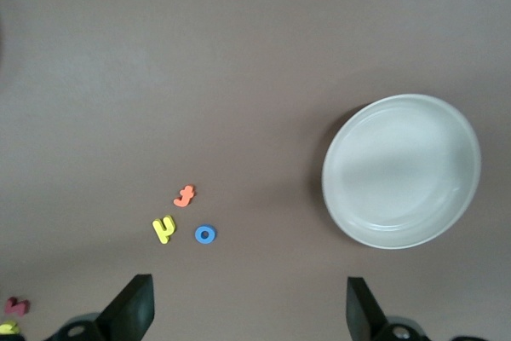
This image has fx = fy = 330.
What's the approach distance from the fingertips to the plate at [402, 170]?
A: 115 cm B: 26 cm C: 55 cm
B
Lateral offset direction of the plate relative to the TCP: left or right?
A: right B: left
A
How big a vertical shift, in the end effector's frame, aims the gripper at the plate?
A: 2 cm down B: 2 cm up
B
